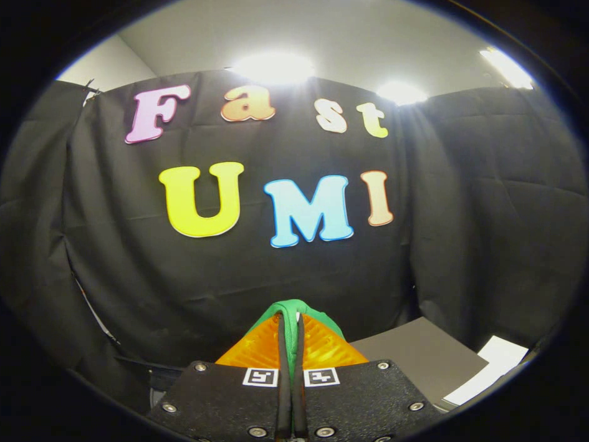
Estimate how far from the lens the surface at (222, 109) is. Approximately 27.9 in
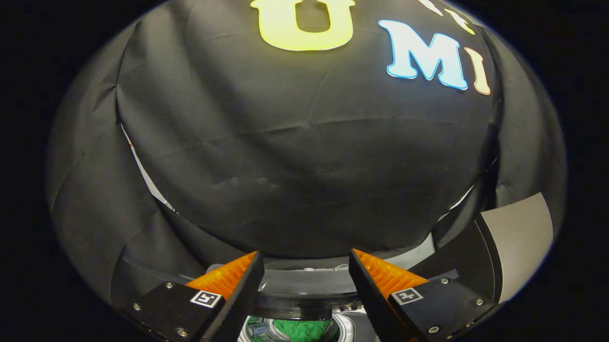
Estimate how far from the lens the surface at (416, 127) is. Approximately 22.1 in
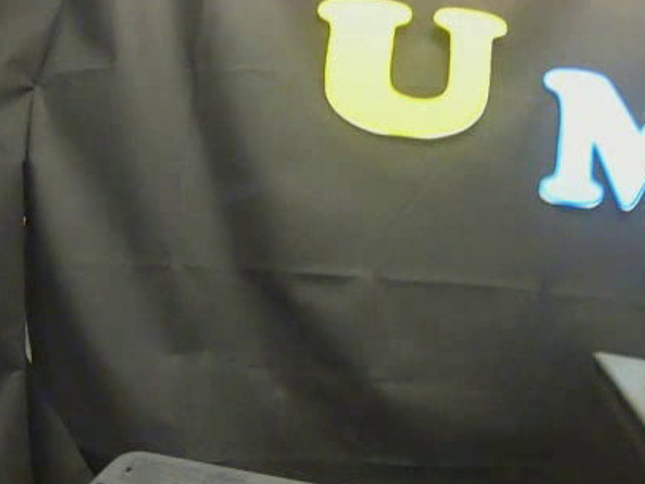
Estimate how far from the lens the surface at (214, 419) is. Approximately 33.3 in
